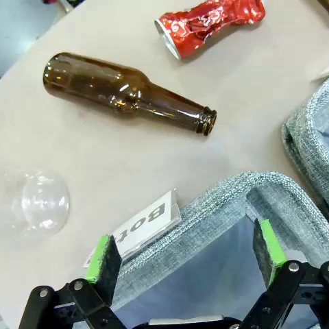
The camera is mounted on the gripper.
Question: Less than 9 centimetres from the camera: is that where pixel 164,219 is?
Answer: No

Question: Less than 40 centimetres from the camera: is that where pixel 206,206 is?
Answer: Yes

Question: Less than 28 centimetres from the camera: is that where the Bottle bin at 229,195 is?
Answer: Yes

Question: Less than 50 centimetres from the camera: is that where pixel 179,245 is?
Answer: Yes

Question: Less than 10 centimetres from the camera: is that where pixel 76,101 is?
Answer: No

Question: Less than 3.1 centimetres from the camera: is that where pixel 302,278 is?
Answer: No

